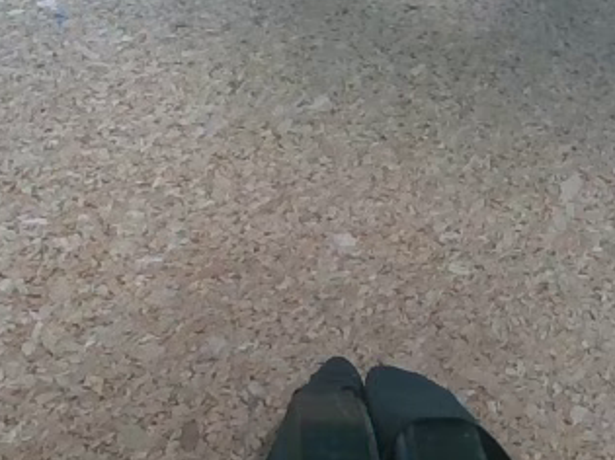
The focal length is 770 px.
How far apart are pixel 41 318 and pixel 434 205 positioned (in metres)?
0.07

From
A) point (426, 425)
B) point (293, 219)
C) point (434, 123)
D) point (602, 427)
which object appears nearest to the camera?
point (426, 425)

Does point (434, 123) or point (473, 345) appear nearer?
point (473, 345)

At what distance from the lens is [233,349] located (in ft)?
0.35

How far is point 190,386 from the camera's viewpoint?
103 mm

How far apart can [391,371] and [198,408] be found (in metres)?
0.03

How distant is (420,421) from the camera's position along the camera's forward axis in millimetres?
79

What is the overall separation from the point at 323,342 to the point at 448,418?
1.28 inches

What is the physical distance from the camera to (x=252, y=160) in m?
0.14

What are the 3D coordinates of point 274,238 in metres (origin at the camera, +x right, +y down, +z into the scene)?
(-0.005, 0.002, 0.124)

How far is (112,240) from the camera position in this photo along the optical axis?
4.71 inches

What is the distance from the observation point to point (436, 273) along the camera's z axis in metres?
0.12

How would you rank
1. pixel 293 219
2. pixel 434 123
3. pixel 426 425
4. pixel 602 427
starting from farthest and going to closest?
pixel 434 123, pixel 293 219, pixel 602 427, pixel 426 425

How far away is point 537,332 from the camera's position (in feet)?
0.39

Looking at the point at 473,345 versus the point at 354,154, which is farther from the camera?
the point at 354,154

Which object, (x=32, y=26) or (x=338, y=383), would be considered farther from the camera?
(x=32, y=26)

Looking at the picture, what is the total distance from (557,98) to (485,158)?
28mm

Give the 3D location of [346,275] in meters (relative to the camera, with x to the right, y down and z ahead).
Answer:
(0.006, 0.008, 0.121)

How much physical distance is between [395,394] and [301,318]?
0.03 meters

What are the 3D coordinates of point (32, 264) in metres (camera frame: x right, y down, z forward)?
(-0.041, 0.005, 0.114)

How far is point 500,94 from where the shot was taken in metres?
0.16

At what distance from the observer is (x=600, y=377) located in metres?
0.11
